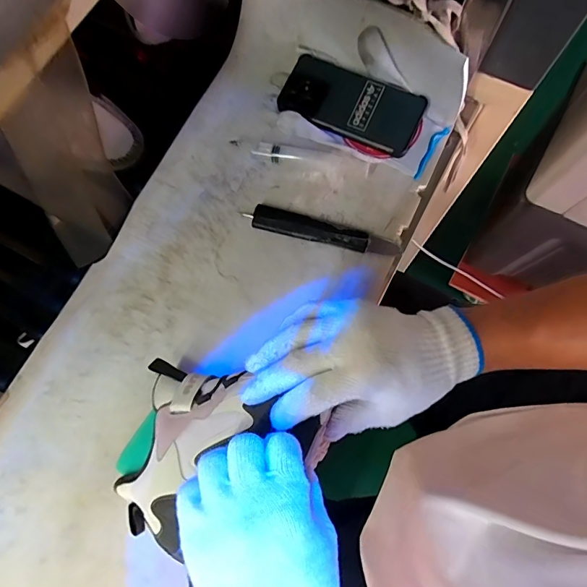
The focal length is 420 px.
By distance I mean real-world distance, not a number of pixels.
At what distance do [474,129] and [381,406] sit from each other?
425 millimetres

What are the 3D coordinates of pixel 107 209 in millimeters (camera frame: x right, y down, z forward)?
(-205, -93, 459)

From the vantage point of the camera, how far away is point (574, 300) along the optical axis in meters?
0.335

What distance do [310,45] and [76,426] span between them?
509mm

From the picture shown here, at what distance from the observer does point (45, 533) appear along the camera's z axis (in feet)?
1.312

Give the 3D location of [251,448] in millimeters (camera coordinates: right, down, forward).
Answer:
(-29, 105, 283)

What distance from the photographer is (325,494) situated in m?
0.624

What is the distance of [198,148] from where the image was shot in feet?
1.653

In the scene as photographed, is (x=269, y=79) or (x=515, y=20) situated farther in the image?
(x=515, y=20)

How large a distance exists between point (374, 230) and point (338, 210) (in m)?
0.046

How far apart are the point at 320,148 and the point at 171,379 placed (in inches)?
12.18

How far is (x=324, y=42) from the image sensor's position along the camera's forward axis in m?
0.506

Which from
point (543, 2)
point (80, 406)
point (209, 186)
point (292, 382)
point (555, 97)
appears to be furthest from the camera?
point (555, 97)

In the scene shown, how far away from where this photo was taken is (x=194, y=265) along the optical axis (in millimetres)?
468

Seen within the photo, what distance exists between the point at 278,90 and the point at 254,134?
6.6cm

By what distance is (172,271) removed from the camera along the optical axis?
1.527 feet

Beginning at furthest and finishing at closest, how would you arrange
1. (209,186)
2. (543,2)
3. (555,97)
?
(555,97)
(543,2)
(209,186)

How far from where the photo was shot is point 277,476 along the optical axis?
27.2 cm

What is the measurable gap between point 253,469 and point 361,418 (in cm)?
10.4

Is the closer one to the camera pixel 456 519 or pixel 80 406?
pixel 456 519

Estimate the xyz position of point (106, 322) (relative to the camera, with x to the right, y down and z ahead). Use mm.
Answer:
(-202, 31, 452)

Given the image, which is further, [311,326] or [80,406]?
[80,406]

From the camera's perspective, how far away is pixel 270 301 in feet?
1.497
